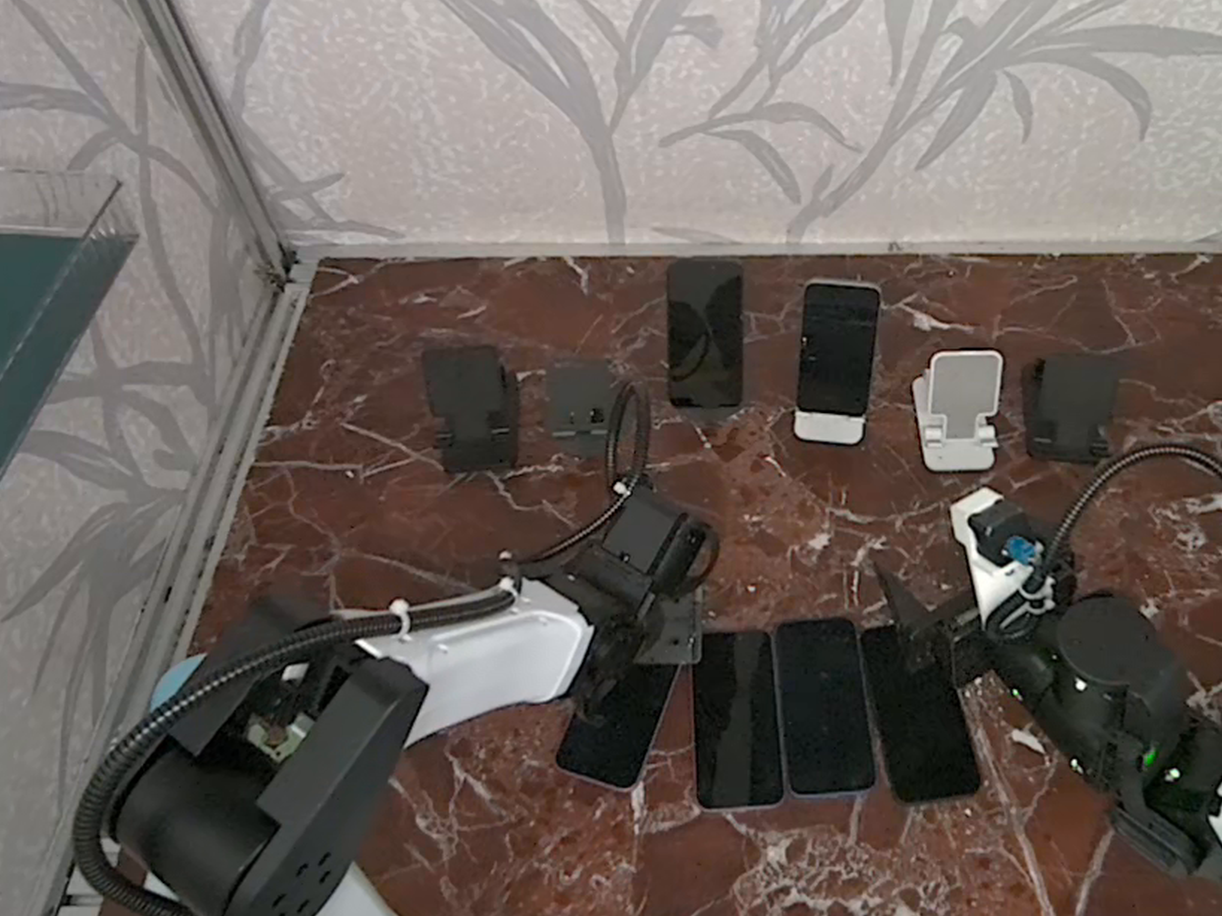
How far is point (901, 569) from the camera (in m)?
0.997
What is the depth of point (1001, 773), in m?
0.878
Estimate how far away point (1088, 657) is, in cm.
63.3
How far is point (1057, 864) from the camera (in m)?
0.835
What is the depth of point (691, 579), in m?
0.790
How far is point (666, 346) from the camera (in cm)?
105.1
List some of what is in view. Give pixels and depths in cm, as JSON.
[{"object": "blue-edged phone", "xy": [821, 658], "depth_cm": 92.6}, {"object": "black folding stand", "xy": [1070, 397], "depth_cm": 103.7}, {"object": "white stand", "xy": [960, 400], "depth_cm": 103.7}]
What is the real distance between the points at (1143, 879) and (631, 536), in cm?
47.2
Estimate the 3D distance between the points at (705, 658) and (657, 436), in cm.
27.7
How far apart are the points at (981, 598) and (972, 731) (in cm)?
22.8
